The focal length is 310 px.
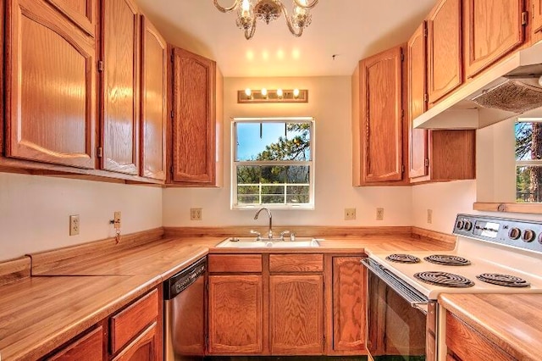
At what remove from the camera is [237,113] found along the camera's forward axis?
8.96ft

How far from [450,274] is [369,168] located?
1.09m

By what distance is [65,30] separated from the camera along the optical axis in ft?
3.74

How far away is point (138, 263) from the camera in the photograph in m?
1.58

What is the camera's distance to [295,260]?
6.93ft

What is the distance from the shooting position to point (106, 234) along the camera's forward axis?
1883 mm

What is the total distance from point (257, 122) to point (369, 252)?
4.93ft

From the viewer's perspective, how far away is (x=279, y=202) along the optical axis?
280 cm

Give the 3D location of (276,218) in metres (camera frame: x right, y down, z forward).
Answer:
(0.05, 0.33, 2.69)

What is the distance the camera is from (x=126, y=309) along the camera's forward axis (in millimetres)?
1087

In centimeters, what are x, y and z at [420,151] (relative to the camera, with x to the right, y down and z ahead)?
(92, -18, 188)

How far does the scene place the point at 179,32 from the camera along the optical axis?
6.80ft

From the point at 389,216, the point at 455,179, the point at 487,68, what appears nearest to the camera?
the point at 487,68

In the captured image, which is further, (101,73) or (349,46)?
(349,46)

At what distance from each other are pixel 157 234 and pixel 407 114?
211 centimetres

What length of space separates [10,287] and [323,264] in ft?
5.43

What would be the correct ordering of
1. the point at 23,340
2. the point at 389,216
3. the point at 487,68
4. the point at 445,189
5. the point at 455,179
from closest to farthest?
the point at 23,340 → the point at 487,68 → the point at 455,179 → the point at 445,189 → the point at 389,216

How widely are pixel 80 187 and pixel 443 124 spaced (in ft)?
6.48

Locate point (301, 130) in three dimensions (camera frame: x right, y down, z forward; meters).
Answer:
(0.28, -0.45, 2.79)

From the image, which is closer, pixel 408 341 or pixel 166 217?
pixel 408 341

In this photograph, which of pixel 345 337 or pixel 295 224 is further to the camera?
pixel 295 224

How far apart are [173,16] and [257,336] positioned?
214cm

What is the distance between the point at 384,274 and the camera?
162 centimetres
